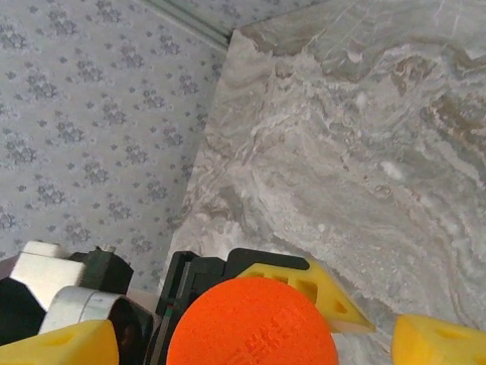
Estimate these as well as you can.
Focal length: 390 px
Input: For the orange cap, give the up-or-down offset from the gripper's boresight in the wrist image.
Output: 1.7 cm down.
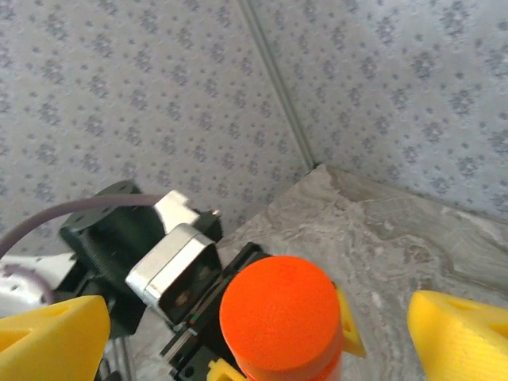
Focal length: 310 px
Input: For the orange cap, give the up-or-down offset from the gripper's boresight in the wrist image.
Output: 2.4 cm down.
